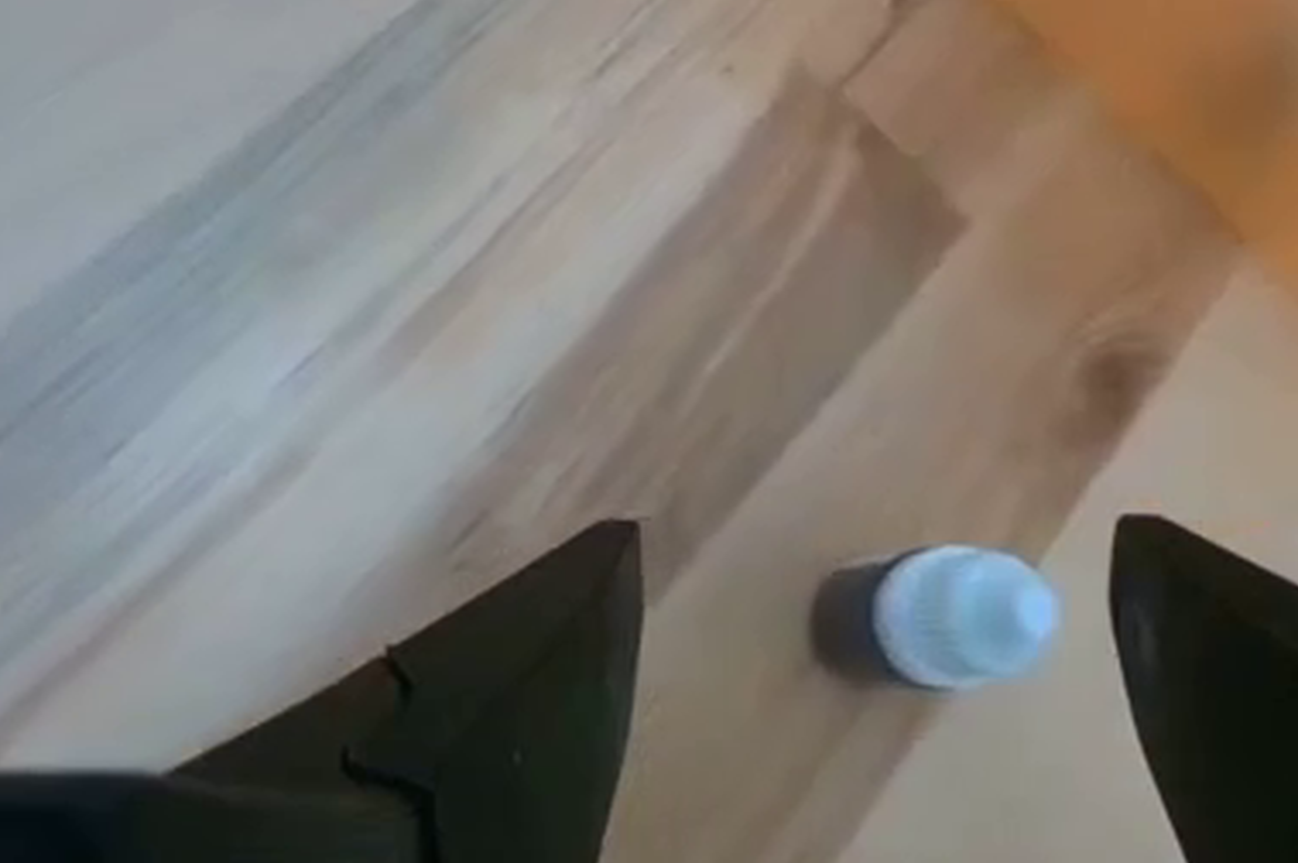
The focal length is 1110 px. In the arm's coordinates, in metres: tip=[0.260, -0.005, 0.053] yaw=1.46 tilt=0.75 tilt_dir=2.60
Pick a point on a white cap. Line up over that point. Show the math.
White cap: at (964, 597)
Where the gripper would land: (713, 629)
Gap right in the picture: about 0.018 m
Gap up in the picture: about 0.001 m
Picture right, in the arm's axes = (cos(yaw), sin(yaw)) = (cos(1.46), sin(1.46)) = (0.111, 0.994)
Picture up, in the arm's axes = (-sin(yaw), cos(yaw)) = (-0.994, 0.111)
Move = gap right * picture right + gap up * picture up = 0.018 * (0.111, 0.994) + 0.001 * (-0.994, 0.111) = (0.001, 0.018) m
New position = tip + move = (0.260, -0.005) + (0.001, 0.018) = (0.261, 0.013) m
Length of the move = sqrt(0.001^2 + 0.018^2) = 0.018 m
Lined up before moving (within 0.02 m)? 0.018 < 0.02, so yes
